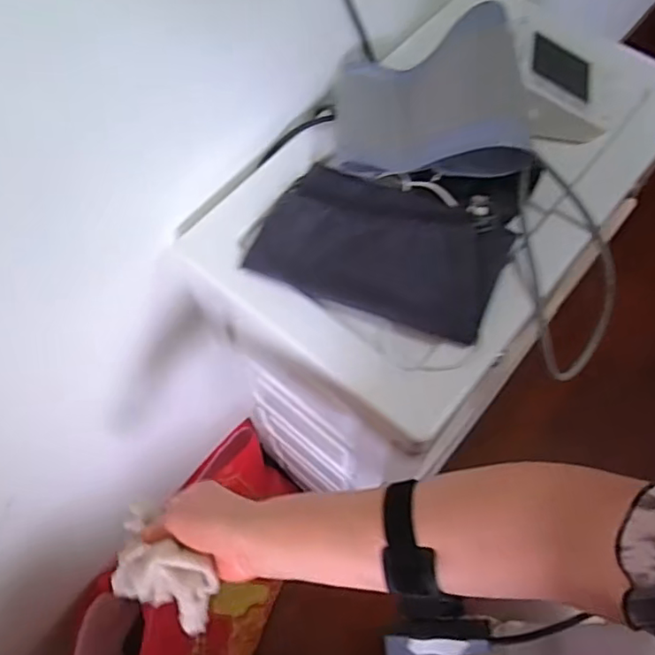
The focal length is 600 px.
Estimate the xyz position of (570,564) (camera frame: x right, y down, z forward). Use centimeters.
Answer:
(13.8, 13.4, 33.9)

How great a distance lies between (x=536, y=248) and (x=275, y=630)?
3.022 ft

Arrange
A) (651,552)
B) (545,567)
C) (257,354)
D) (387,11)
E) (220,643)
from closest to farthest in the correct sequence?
1. (651,552)
2. (545,567)
3. (257,354)
4. (387,11)
5. (220,643)

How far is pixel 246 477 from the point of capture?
104.4 cm

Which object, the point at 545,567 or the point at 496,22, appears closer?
the point at 545,567

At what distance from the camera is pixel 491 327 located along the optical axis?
20.11 inches

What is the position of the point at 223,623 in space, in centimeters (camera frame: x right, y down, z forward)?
(-18.0, 50.9, 102.5)

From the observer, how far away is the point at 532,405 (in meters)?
1.28

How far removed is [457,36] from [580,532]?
460mm

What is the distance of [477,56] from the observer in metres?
0.56

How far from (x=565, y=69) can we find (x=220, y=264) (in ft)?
1.35

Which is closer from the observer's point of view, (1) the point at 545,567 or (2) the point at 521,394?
(1) the point at 545,567

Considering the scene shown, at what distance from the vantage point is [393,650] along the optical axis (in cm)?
39.1

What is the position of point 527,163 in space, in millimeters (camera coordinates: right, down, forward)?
(186, -153, 553)

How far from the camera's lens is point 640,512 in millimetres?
269

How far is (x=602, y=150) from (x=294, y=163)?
306mm

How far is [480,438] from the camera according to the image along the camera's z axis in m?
1.26

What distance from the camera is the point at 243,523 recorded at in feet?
1.46

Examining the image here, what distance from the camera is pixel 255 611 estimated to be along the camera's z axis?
109.3cm

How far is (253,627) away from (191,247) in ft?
2.64

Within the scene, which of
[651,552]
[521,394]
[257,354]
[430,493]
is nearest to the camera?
[651,552]

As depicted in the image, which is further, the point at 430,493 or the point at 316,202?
the point at 316,202

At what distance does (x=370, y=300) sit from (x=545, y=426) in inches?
36.67
